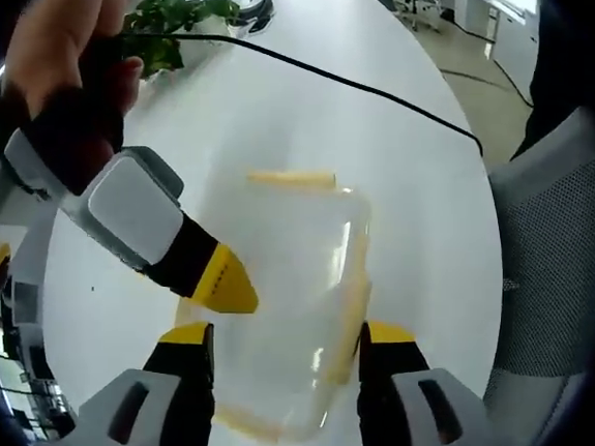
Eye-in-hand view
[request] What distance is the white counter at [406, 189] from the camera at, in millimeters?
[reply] 195 mm
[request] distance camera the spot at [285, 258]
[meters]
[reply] 0.201 m
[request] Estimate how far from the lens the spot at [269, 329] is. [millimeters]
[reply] 182 mm
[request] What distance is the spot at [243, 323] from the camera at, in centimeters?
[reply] 18.9 cm
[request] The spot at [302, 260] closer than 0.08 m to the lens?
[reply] nope
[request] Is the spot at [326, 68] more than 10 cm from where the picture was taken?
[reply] yep
